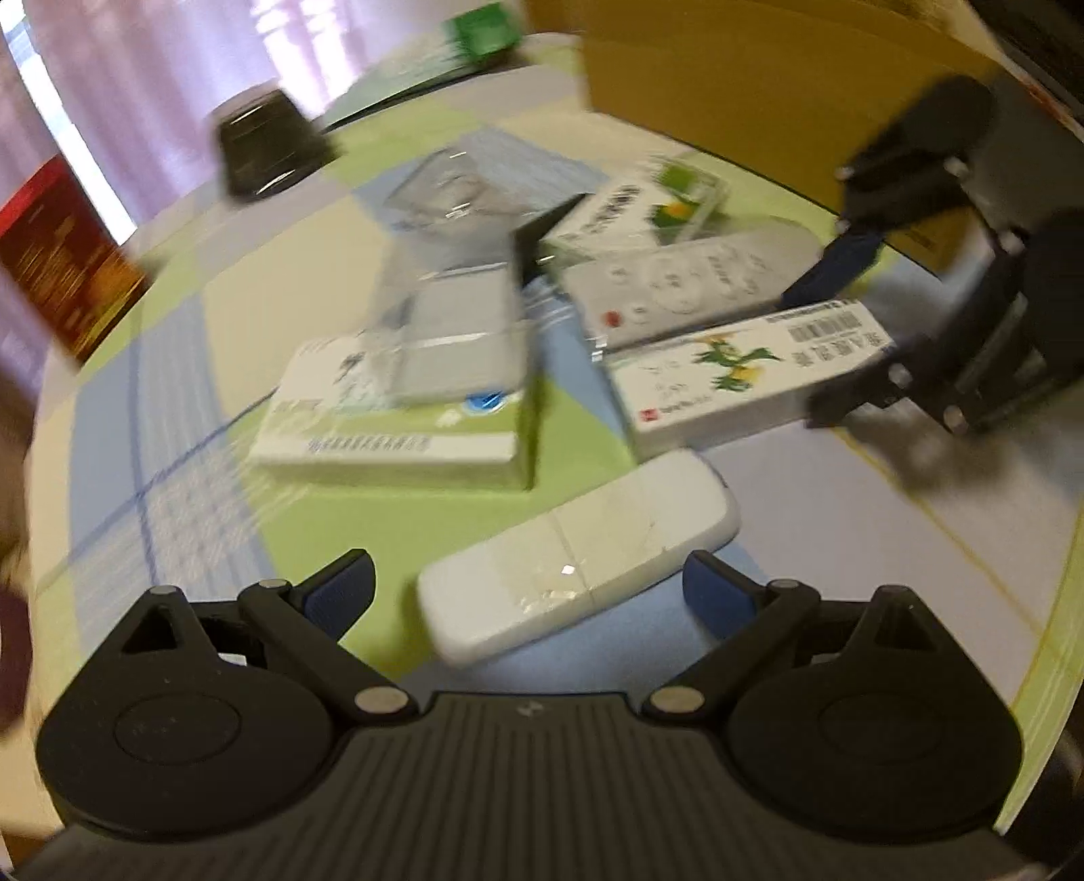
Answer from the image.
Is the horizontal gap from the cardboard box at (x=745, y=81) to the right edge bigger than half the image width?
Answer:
no
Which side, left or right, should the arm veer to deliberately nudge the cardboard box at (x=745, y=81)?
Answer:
right
